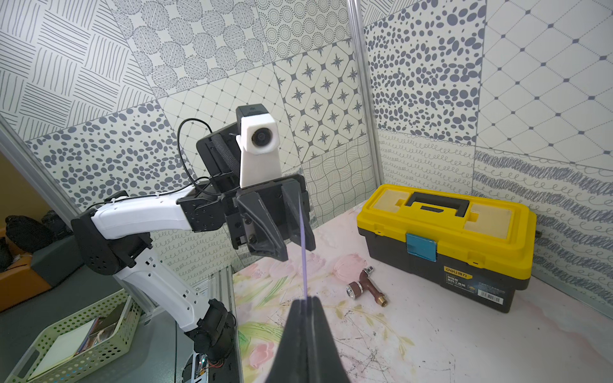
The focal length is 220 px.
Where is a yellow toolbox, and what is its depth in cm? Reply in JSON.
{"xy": [444, 232], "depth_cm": 46.8}
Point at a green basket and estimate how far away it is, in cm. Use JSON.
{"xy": [66, 342], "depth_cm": 70.3}
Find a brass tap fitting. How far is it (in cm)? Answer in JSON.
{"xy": [364, 289], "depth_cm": 60.0}
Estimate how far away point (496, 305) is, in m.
0.47
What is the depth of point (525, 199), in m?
0.50
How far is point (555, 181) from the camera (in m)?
0.44
